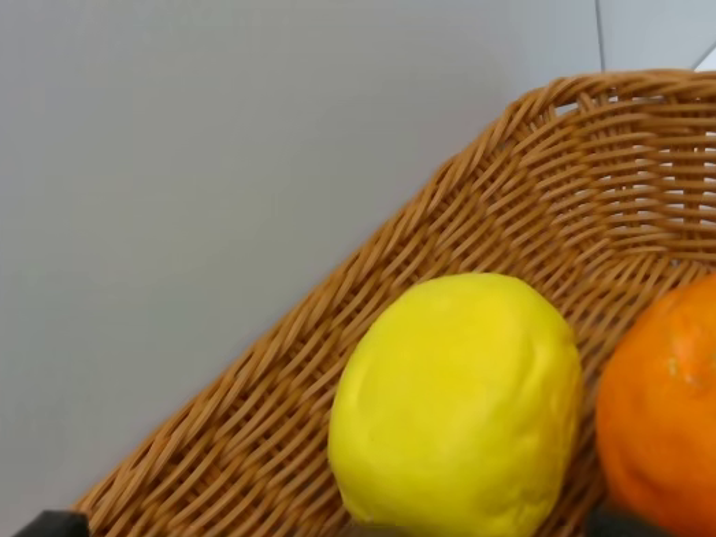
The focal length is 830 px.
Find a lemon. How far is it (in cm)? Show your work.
Location: (459, 396)
Edges: (342, 379), (572, 446)
Size in pixels = √((572 − 342)² + (446 − 379)²) = 240 px
Physical size ≈ 6.0 cm
Depth = focal length × physical size / size in pixels = 830 × 6.0 / 240 = 20.8 cm
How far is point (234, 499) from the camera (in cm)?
23.1
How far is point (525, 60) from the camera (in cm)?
29.4
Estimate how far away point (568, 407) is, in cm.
20.8
